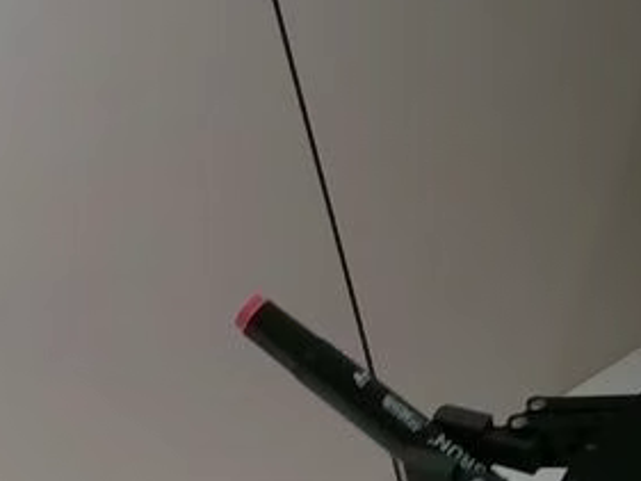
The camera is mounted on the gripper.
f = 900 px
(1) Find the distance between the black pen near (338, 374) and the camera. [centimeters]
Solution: about 29.8 centimetres
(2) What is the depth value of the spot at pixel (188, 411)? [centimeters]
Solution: about 57.1 centimetres
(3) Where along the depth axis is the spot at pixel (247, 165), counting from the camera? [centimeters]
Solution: about 58.1 centimetres
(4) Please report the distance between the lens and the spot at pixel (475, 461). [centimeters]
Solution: about 29.1 centimetres
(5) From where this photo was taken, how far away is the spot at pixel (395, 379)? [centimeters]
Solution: about 66.6 centimetres
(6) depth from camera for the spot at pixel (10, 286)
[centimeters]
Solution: about 49.8 centimetres
